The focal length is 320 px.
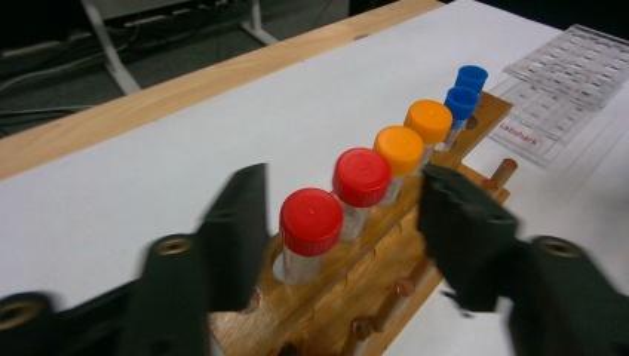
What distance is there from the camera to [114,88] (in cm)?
145.5

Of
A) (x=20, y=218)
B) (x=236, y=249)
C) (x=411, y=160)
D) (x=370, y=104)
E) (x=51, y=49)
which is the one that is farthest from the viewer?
(x=51, y=49)

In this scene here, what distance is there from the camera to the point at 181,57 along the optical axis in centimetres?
166.1

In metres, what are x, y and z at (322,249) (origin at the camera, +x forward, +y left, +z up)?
(0.095, -0.002, -0.021)

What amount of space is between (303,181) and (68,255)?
18.5 centimetres

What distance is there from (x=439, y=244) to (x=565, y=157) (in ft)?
1.051

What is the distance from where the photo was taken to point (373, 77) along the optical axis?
409 mm

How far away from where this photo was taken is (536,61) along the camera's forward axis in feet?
1.011

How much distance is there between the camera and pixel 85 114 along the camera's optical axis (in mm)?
371

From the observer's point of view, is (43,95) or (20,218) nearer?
(20,218)

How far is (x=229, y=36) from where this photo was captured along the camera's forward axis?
1.822 metres

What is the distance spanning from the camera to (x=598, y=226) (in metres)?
0.265

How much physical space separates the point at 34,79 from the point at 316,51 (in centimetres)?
164.3

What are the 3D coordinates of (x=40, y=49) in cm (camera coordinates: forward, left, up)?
(163.0, 139.5, 65.7)

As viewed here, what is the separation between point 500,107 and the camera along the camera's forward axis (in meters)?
0.227

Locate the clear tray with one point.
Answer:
(567,85)

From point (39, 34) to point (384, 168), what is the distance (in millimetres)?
2175

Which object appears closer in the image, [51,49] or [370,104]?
[370,104]
